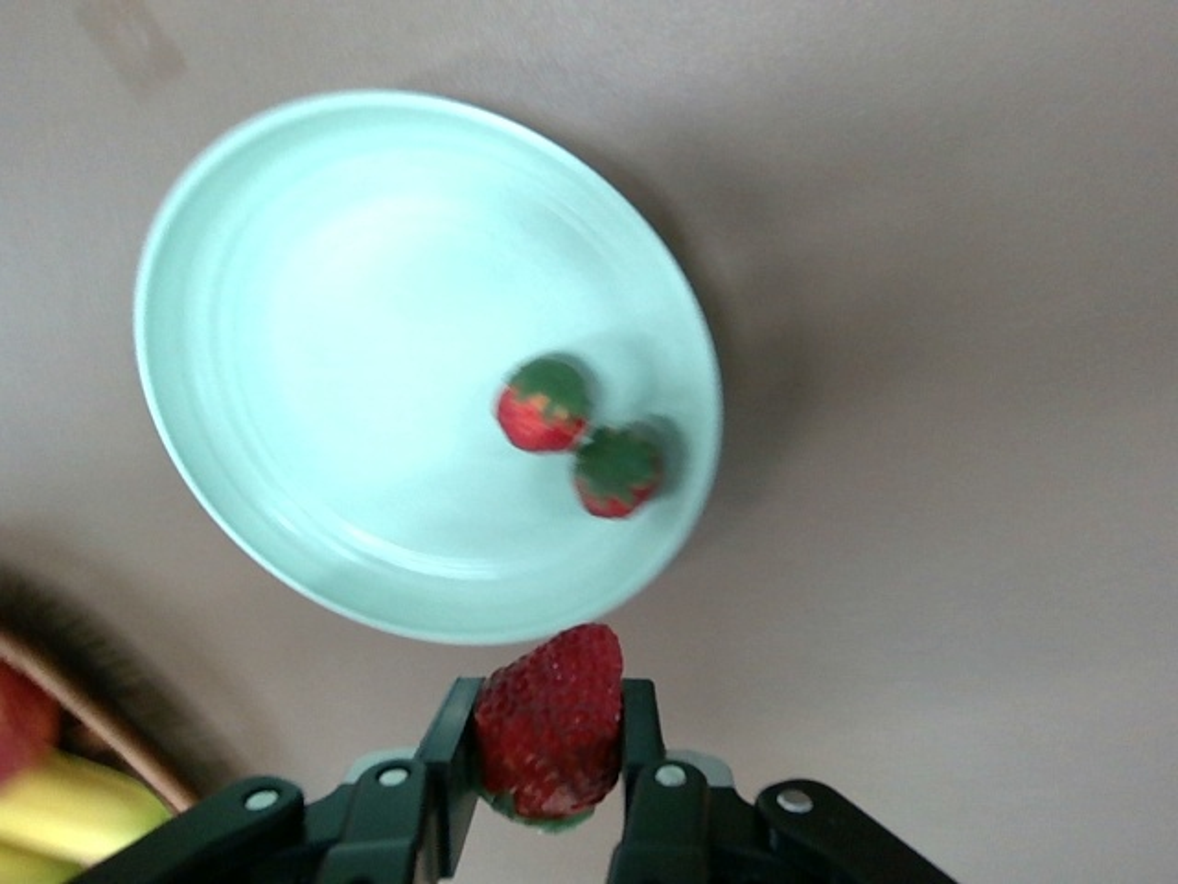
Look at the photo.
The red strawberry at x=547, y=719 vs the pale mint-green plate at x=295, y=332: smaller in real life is the red strawberry.
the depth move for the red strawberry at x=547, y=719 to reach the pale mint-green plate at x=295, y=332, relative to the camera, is farther
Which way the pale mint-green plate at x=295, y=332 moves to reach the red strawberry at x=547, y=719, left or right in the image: right.
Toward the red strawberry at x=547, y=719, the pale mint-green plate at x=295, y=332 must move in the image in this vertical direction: down.
